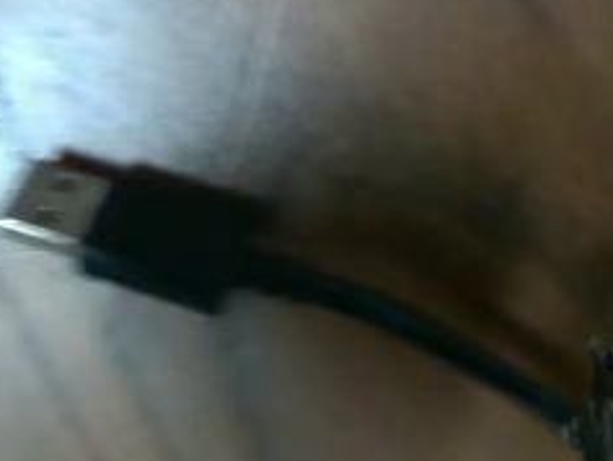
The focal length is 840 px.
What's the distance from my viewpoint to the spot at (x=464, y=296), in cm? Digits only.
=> 12.0
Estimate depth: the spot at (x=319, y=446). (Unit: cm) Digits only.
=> 13.2
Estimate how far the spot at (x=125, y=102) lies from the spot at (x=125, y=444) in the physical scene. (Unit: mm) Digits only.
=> 56
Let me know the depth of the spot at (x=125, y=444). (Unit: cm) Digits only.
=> 13.7
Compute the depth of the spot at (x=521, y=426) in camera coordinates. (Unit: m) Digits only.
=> 0.126
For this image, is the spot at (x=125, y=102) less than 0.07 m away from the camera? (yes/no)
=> no
